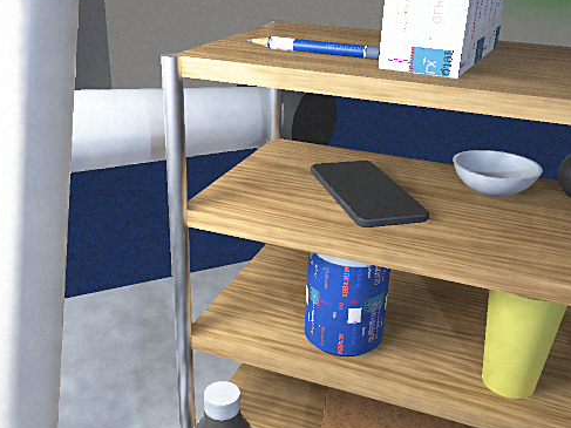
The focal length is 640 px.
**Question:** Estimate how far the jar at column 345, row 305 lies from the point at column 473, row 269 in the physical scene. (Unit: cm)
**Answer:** Approximately 13.0 cm

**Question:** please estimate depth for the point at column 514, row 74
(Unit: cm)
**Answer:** Approximately 50.0 cm

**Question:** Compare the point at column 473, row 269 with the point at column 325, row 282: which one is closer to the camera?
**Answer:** The point at column 473, row 269

